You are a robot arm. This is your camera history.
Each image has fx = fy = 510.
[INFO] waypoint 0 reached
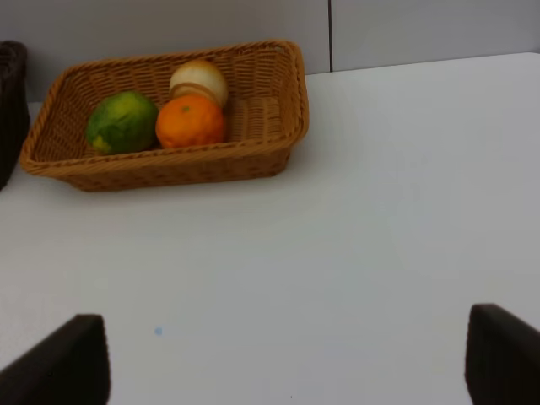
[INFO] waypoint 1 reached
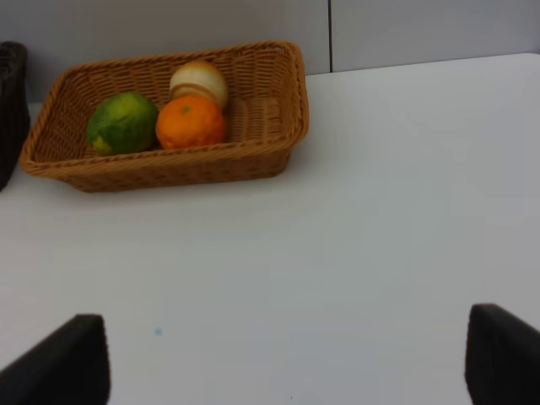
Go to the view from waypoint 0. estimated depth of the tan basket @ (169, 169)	51.8 cm
